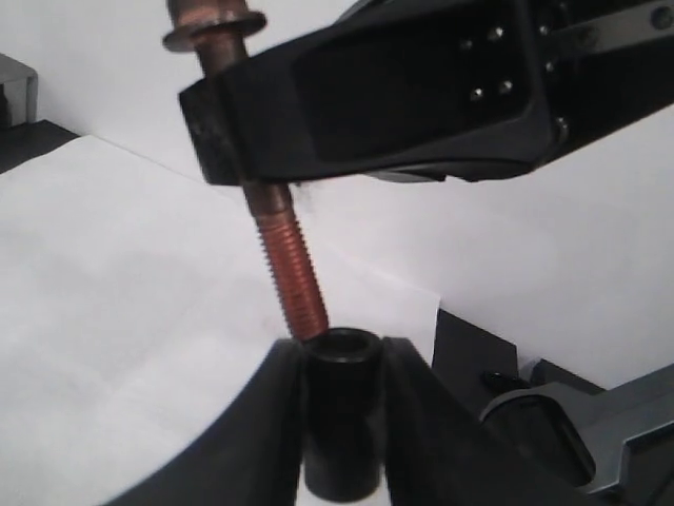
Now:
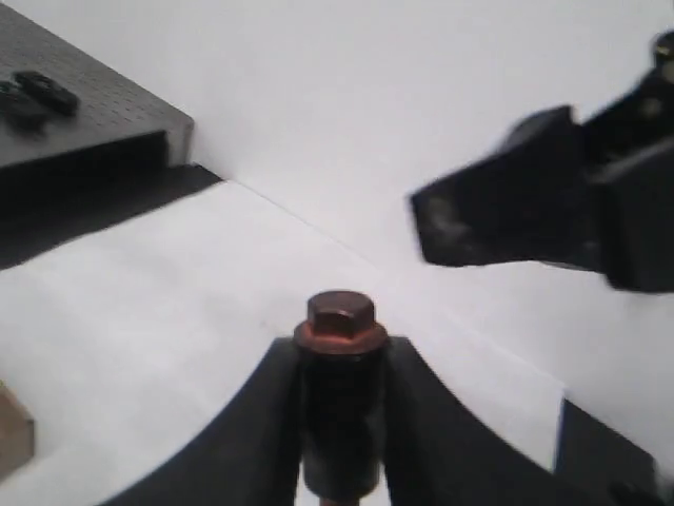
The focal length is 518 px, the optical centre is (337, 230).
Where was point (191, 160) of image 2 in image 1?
[37, 116]
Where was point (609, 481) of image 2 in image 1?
[481, 373]
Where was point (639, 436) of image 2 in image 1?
[504, 331]
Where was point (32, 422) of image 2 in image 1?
out of view
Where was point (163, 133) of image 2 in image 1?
[2, 88]
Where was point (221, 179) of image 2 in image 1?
[75, 135]
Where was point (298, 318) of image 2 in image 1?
[180, 271]
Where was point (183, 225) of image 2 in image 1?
[37, 188]
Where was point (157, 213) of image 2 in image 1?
[3, 178]
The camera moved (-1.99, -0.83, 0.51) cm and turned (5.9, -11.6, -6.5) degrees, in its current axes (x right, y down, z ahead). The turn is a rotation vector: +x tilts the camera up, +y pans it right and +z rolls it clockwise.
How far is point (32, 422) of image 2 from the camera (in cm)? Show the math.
In image 1: out of view, so can't triangulate
Depth by eye ≈ 39.1 cm
